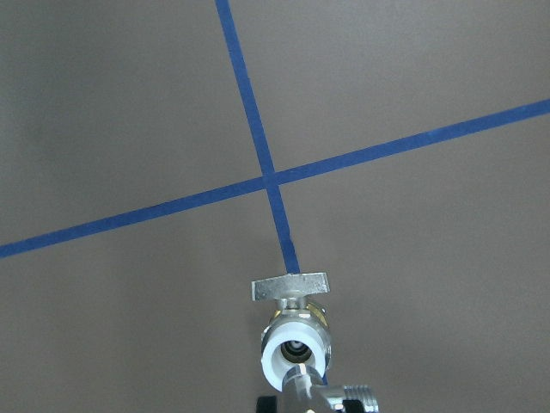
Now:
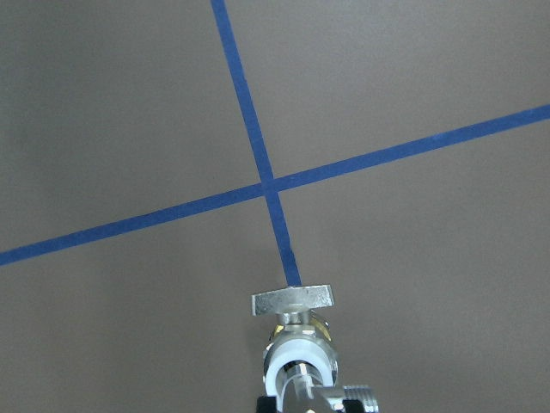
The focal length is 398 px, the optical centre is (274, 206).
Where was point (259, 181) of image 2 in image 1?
[261, 174]
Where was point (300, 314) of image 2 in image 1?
[297, 299]
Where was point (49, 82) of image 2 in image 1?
[63, 80]
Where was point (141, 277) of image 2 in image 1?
[148, 266]
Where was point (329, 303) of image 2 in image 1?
[325, 289]
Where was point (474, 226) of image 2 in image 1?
[468, 219]
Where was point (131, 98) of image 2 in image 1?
[139, 96]
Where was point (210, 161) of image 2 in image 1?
[214, 155]
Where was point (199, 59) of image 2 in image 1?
[205, 58]
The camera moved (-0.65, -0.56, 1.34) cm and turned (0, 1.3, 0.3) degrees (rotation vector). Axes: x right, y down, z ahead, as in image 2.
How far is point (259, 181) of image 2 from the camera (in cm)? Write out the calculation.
Same point in image 1: (261, 174)
Lens distortion: small
With the camera's turn undone = (261, 174) rotated by (0, -1.3, -0.3) degrees = (252, 174)
Disparity in x = 252 - 259 = -7 px, too small to triangulate
Estimated depth ~ 30.2 cm
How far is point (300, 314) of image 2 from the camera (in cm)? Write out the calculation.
Same point in image 1: (297, 299)
Lens distortion: small
With the camera's turn undone = (297, 299) rotated by (0, -1.3, -0.3) degrees = (288, 299)
Disparity in y = 299 - 314 = -15 px
Pixels from centre = 299 - 206 = 93 px
Depth = (focal length * move down - pixels from centre * move ahead) / disparity = (398 * (-0.56) - 93 * 1.34) / (-15) = (-222.88 - 124.62) / (-15) = -347.5 / (-15) = 23.2 cm
